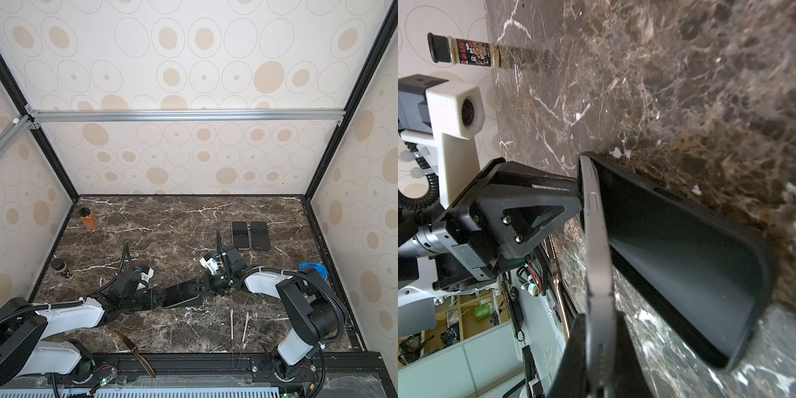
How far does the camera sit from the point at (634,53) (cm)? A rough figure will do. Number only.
13
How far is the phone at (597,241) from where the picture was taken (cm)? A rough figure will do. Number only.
8
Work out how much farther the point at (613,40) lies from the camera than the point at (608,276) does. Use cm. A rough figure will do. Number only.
8
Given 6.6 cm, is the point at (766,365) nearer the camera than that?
no
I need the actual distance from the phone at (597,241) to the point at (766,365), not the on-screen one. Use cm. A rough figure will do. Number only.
9
